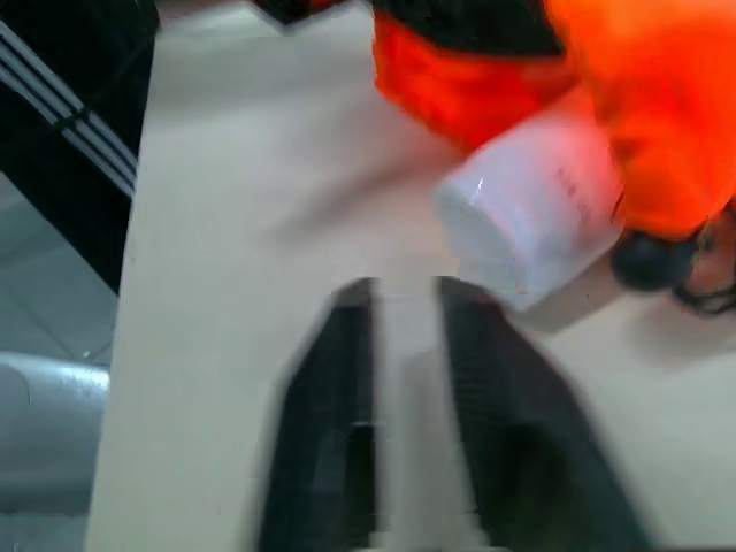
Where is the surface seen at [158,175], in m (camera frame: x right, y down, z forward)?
(-0.084, -0.041, 0.187)

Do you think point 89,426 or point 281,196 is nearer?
point 281,196

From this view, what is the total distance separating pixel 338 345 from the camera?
0.075m

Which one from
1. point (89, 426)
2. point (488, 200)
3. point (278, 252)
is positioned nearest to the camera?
point (488, 200)

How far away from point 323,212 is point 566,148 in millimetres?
84

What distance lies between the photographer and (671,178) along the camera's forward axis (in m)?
0.091

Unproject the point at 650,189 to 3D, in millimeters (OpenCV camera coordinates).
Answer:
(61, -18, 95)

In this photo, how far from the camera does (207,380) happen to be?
0.126m

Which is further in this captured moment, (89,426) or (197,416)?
(89,426)

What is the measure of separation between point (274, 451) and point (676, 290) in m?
0.113

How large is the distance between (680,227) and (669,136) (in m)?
0.019

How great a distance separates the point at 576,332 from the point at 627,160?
0.152ft

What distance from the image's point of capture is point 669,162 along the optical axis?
0.091 m

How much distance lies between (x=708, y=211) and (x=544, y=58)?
0.047 metres

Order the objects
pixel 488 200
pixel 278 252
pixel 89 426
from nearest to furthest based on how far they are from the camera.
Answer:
pixel 488 200
pixel 278 252
pixel 89 426

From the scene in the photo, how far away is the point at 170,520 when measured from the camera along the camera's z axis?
4.12 inches

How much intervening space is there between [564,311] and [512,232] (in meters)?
0.038

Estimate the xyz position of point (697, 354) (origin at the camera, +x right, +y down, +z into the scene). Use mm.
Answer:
(84, 20, 113)

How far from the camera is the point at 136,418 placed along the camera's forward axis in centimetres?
12.1

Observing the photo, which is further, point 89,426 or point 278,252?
point 89,426

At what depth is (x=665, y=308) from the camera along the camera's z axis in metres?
0.119

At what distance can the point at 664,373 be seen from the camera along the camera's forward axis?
112 mm

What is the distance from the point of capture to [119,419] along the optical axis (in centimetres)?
12.1
